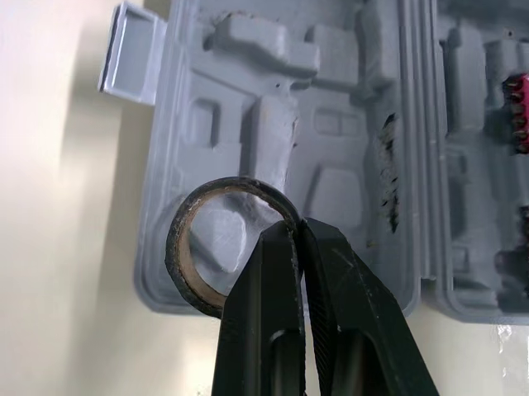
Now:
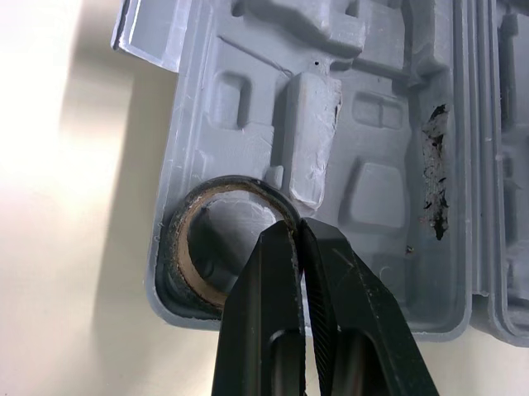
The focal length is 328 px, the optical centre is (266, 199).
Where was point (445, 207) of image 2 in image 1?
[397, 204]
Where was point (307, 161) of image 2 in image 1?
[269, 171]
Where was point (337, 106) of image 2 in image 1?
[294, 121]
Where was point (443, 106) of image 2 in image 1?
[393, 114]
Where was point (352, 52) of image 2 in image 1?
[309, 73]
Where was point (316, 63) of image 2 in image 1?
[278, 85]
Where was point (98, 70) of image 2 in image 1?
[91, 105]
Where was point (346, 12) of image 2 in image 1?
[305, 38]
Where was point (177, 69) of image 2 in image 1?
[153, 103]
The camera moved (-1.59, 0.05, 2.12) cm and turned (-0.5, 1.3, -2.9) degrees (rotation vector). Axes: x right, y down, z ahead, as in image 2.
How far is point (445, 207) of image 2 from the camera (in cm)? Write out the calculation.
Match in image 1: (397, 204)
Lens distortion: small
With the camera's turn undone = (397, 204) rotated by (0.5, -1.3, 2.9) degrees = (388, 207)
Shift in x = 388 − 445 = -57 px
Pixels from centre = 388 − 266 = 122 px
Depth = (focal length × move right − pixels from centre × move ahead) / shift = (328 × (-1.59) − 122 × 2.12) / (-57) = (-521.52 − 258.64) / (-57) = -780.16 / (-57) = 13.7 cm
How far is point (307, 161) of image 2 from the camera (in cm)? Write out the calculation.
Match in image 1: (269, 171)
Lens distortion: small
With the camera's turn undone = (269, 171) rotated by (0.5, -1.3, 2.9) degrees = (263, 168)
Shift in x = 263 − 307 = -44 px
Pixels from centre = 263 − 266 = -3 px
Depth = (focal length × move right − pixels from centre × move ahead) / shift = (328 × (-1.59) − (-3) × 2.12) / (-44) = (-521.52 − (-6.36)) / (-44) = -515.16 / (-44) = 11.7 cm
